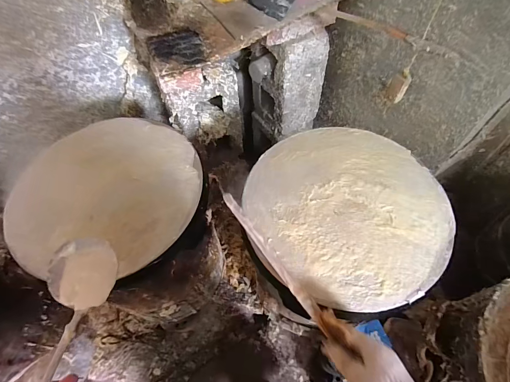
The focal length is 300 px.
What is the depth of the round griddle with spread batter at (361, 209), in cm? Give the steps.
Edge pixels: (244, 213), (453, 213)
True span ~ 39.9 cm
Span in pixels = 453 - 244 = 209 px
Distance = focal length * true span / span in pixels = 300 * 39.9 / 209 = 57.3 cm
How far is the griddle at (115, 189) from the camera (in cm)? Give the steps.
Edge pixels: (7, 198), (200, 198)
True span ~ 38.5 cm
Span in pixels = 200 - 7 = 193 px
Distance = focal length * true span / span in pixels = 300 * 38.5 / 193 = 59.8 cm
